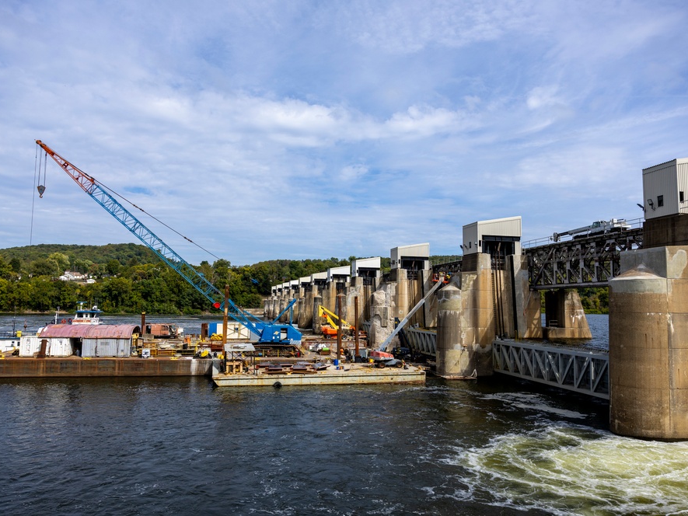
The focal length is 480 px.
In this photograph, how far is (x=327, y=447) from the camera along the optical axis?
26919mm

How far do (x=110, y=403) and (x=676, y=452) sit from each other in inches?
1448

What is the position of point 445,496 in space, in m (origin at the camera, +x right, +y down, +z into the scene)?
(4.33, 10.26, 20.55)

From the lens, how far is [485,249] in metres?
50.4

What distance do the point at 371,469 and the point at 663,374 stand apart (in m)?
16.5

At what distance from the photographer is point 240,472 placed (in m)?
23.1

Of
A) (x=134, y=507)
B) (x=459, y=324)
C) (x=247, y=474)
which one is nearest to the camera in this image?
(x=134, y=507)

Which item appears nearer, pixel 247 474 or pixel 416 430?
pixel 247 474

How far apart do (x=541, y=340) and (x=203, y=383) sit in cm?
3303

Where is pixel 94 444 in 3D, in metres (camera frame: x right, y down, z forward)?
(-14.19, 10.64, 26.79)

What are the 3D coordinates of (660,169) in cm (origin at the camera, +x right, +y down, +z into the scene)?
(1910, -537, 2925)

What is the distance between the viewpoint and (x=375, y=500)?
20343mm

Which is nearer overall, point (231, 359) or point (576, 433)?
point (576, 433)

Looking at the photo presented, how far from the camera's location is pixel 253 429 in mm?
29876

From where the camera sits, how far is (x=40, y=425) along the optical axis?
30360 mm

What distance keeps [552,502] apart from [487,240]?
32820 mm

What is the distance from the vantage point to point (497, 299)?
4905cm

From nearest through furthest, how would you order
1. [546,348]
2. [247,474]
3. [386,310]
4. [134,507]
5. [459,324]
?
[134,507]
[247,474]
[546,348]
[459,324]
[386,310]

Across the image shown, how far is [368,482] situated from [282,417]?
1172cm

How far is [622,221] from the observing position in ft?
134

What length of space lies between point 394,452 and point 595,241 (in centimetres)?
2883

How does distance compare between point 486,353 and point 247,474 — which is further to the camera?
point 486,353

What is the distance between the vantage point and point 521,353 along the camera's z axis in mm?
43112
